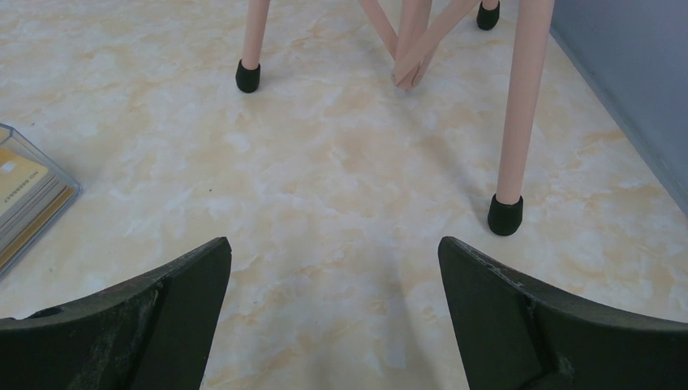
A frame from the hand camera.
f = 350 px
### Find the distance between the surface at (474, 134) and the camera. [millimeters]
Estimated at 272 millimeters.

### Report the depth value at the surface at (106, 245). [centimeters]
About 23.1 centimeters.

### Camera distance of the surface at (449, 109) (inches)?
11.3 inches.

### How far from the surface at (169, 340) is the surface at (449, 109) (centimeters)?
Somewhere around 25.8 centimeters.

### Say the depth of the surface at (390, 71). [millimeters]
Maybe 312 millimeters.

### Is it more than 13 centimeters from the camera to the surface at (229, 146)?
yes

